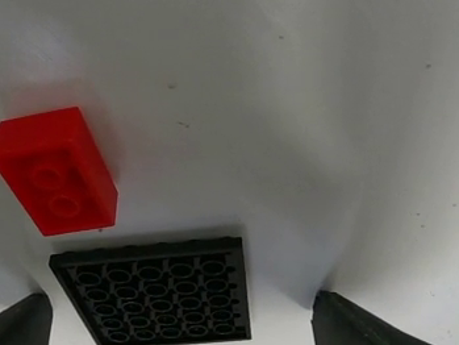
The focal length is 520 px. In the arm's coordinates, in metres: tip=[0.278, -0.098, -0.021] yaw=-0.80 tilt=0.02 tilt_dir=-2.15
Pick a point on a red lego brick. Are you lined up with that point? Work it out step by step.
Red lego brick: pixel (45, 153)
Going straight down, the gripper lands at: (178, 300)
Gap right in the picture ≈ -0.024 m
Gap up in the picture ≈ 0.066 m
Picture right, in the arm's axes = (cos(yaw), sin(yaw)) = (cos(-0.80), sin(-0.80)) = (0.697, -0.717)
Picture up, in the arm's axes = (-sin(yaw), cos(yaw)) = (0.717, 0.697)
Move = gap right · picture right + gap up · picture up = -0.024 · (0.697, -0.717) + 0.066 · (0.717, 0.697) = (0.031, 0.063) m
New position = tip + move = (0.278, -0.098) + (0.031, 0.063) = (0.309, -0.035) m
Length of the move = √(0.031² + 0.063²) = 0.070 m
Lined up (within 0.02 m)? 0.070 ≥ 0.02, so no
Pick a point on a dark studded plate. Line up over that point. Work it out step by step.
Dark studded plate: pixel (166, 294)
Going straight down, the gripper lands at: (178, 300)
Gap right in the picture ≈ -0.004 m
Gap up in the picture ≈ 0.009 m
Picture right, in the arm's axes = (cos(yaw), sin(yaw)) = (cos(-0.80), sin(-0.80)) = (0.697, -0.717)
Picture up, in the arm's axes = (-sin(yaw), cos(yaw)) = (0.717, 0.697)
Move = gap right · picture right + gap up · picture up = -0.004 · (0.697, -0.717) + 0.009 · (0.717, 0.697) = (0.004, 0.009) m
New position = tip + move = (0.278, -0.098) + (0.004, 0.009) = (0.282, -0.089) m
Length of the move = √(0.004² + 0.009²) = 0.010 m
Lined up before moving (within 0.02 m)? 0.010 < 0.02, so yes
